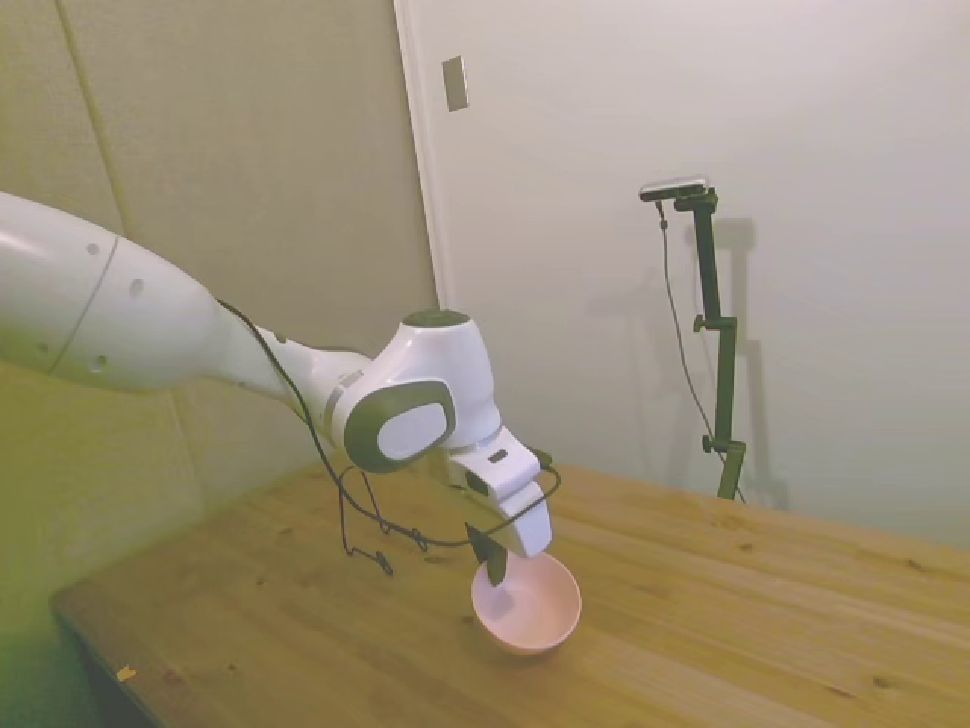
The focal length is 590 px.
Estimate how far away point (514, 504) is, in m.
0.592
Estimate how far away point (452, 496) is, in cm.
69.2
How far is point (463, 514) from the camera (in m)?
0.688
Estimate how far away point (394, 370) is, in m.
0.553
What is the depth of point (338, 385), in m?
0.568
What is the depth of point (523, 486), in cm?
60.7
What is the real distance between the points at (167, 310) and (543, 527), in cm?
40.0
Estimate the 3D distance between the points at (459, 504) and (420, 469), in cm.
7.7
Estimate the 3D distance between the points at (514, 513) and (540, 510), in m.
0.033
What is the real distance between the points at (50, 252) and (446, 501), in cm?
46.8
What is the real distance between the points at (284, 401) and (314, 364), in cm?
4.8
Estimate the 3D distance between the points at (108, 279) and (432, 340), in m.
0.264
